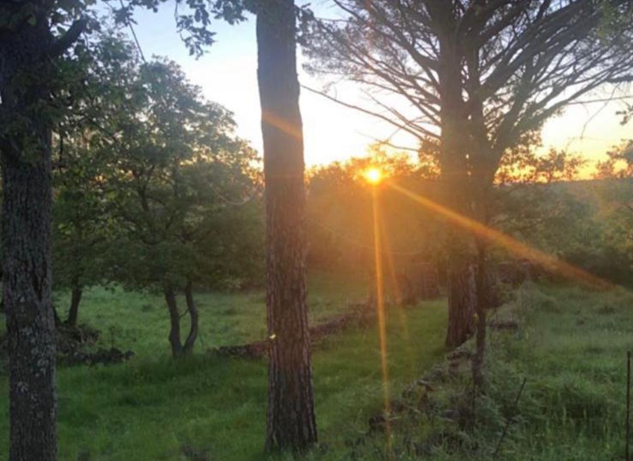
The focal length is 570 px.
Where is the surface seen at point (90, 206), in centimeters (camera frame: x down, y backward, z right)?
(-22, -534, -210)

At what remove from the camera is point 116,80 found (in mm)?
4109

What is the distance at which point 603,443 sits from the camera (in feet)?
20.8

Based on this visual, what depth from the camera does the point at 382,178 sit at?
13.9 meters

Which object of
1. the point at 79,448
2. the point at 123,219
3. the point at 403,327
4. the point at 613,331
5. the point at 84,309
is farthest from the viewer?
the point at 84,309

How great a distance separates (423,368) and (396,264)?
14.5 m

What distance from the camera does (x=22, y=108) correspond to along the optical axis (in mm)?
3516

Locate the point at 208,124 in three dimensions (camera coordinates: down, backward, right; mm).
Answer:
(-2506, -13698, -2559)

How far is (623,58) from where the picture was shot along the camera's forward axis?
44.6ft

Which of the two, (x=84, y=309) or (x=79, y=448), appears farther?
(x=84, y=309)

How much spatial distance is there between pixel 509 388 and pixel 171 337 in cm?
884

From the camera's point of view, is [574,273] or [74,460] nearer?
[74,460]

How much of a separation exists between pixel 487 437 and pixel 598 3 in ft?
23.6

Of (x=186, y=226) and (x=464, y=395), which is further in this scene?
(x=186, y=226)

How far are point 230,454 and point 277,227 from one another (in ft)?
9.91

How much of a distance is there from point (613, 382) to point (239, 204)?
889cm

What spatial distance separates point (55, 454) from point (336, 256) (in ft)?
98.3

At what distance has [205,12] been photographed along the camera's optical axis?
3.69 meters

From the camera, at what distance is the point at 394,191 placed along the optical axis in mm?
14969

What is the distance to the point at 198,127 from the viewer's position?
13.4 meters

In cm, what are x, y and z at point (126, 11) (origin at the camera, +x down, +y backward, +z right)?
(-137, -364, -119)

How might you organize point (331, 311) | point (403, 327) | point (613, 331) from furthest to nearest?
point (331, 311) > point (403, 327) > point (613, 331)

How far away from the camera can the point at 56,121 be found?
3483mm
